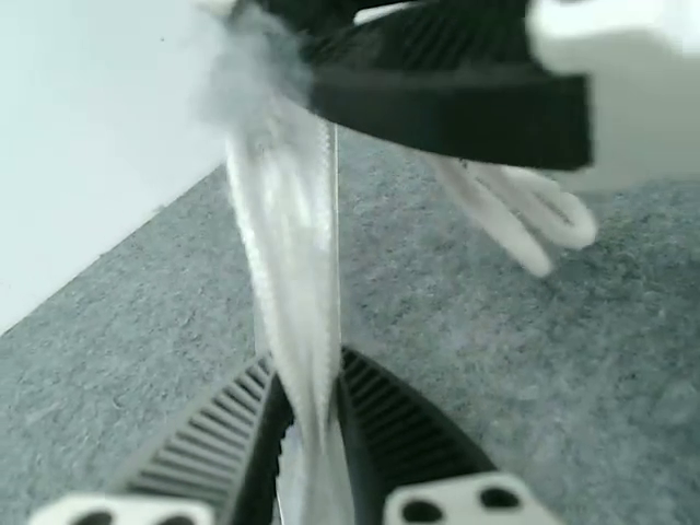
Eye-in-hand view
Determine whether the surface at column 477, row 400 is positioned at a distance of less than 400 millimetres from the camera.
Yes.
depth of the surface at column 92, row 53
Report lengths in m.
0.42 metres or so.
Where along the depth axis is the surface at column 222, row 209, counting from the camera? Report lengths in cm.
45 centimetres or so.
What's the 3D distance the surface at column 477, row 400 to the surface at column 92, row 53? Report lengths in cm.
My estimate is 41 centimetres.
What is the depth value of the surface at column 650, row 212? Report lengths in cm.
Close to 30 centimetres.
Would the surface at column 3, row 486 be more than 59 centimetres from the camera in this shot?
No.
